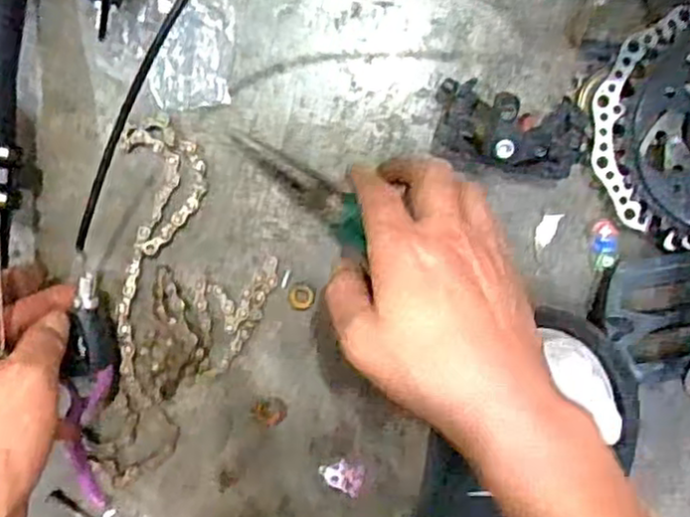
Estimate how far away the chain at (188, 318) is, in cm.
46.1
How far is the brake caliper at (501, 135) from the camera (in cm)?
44.5
